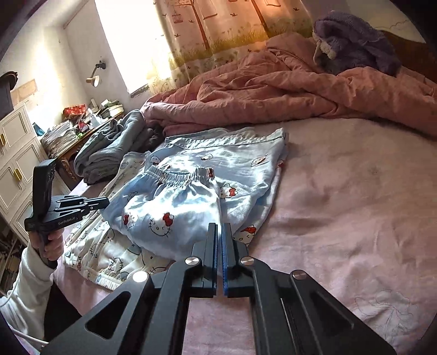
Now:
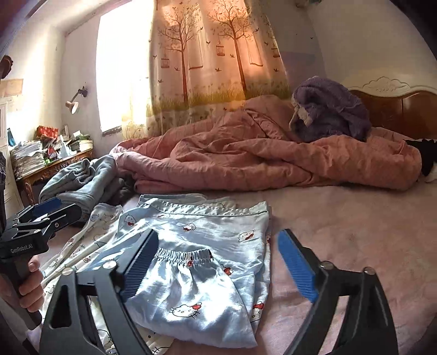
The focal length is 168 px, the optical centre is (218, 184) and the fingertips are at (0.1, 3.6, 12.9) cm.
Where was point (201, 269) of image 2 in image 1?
[194, 186]
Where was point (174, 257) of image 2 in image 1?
[178, 181]
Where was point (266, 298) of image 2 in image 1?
[263, 221]
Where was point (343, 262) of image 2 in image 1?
[360, 195]
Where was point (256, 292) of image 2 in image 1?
[253, 214]
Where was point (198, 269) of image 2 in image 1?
[192, 186]
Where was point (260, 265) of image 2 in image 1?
[266, 188]
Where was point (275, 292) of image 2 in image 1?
[276, 217]
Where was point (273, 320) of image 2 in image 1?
[267, 247]
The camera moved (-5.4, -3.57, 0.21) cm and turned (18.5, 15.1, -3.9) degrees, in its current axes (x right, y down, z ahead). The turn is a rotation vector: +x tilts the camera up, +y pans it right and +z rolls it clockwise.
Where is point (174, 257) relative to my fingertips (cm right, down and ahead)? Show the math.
Match in image 1: (178, 181)
Lens distortion: too large to triangulate
Estimated depth ~ 21.2 cm
Right of the camera ~ -6.1 cm
Down from the camera ~ 10.3 cm
Offset = (right, down, depth) - fingertips = (-6.1, 10.3, 21.2) - (0.1, 3.6, 12.9) = (-6.2, 6.7, 8.3) cm
Is that point where the fingertips would close? no
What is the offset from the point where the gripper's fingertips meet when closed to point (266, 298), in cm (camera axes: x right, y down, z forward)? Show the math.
Match in image 1: (263, 221)
Lens distortion: too large to triangulate
Estimated depth ~ 15.2 cm
Right of the camera ~ 5.4 cm
Down from the camera ~ 12.9 cm
Offset = (right, down, depth) - fingertips = (5.4, 12.9, 15.2) - (0.1, 3.6, 12.9) = (5.3, 9.3, 2.3) cm
Is that point where the fingertips would close? no
